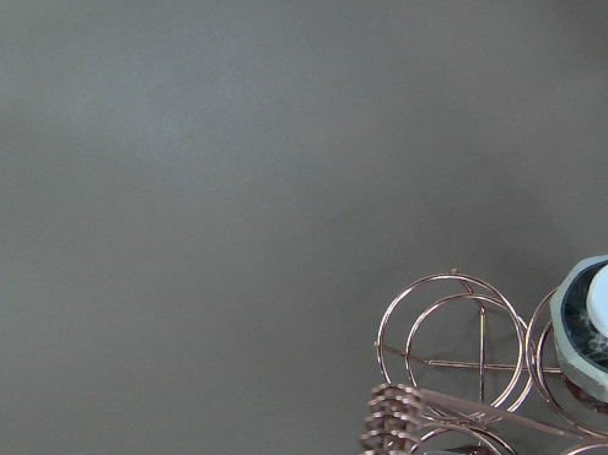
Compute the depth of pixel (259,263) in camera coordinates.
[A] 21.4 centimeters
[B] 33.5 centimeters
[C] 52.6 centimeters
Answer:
C
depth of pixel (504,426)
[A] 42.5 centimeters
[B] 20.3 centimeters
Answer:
A
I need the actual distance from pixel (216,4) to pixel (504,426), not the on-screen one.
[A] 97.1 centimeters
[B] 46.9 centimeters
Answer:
B
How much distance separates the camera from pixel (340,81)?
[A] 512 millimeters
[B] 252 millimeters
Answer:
A
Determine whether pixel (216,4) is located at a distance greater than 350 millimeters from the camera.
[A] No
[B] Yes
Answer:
B
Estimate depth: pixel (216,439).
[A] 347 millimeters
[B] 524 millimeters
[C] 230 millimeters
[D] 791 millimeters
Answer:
B
